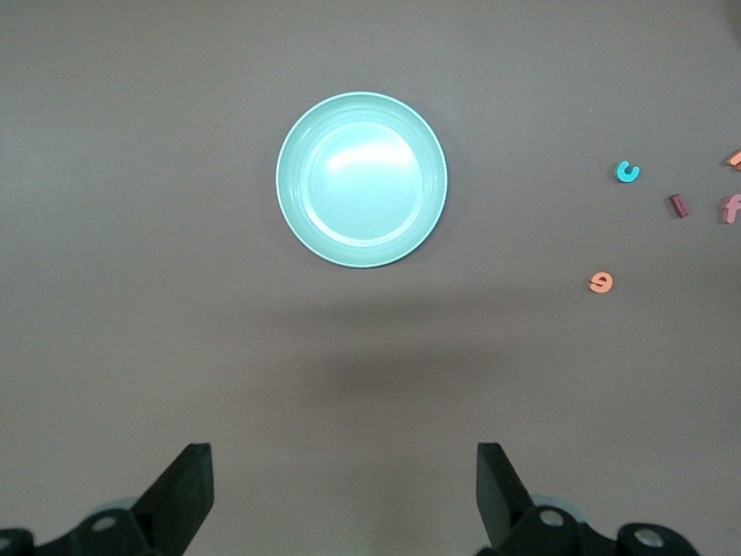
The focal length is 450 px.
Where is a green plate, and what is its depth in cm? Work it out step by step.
Pixel: (361, 178)
Opposite edges: (300, 118), (423, 241)
Size in pixels = √((423 - 300)² + (241 - 118)²) = 174 px
True size ≈ 19.9 cm
Depth = focal length · true size / size in pixels = 450 · 19.9 / 174 = 51.5 cm
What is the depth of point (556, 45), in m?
0.500
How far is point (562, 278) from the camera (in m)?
0.547
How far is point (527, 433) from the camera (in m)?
0.584
